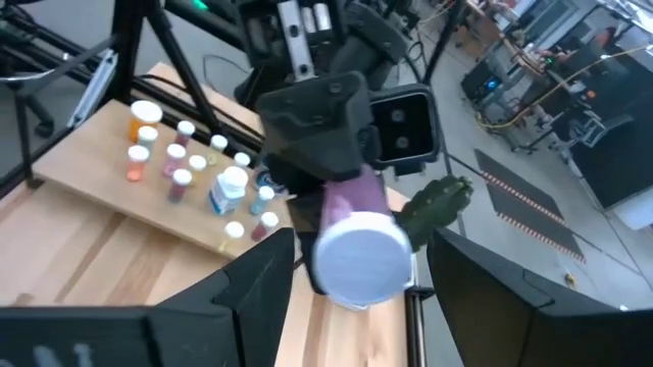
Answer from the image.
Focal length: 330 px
If the bottle located at <228, 189> and the cap located at <361, 255> traded places, would the cap located at <361, 255> then be on the left or right of the bottle located at <228, 189> in the photo? Left.
If the bottle located at <228, 189> tows the cap located at <361, 255> behind it, which way is the pair heading in the image, left or right? Left.
A robot reported the bottle located at <228, 189> as the more distant object compared with the cap located at <361, 255>. Was that report accurate? Yes.
If this were one lens of a stereo pair, which would show the larger disparity between left and right images: the bottle located at <228, 189> or the cap located at <361, 255>? The cap.
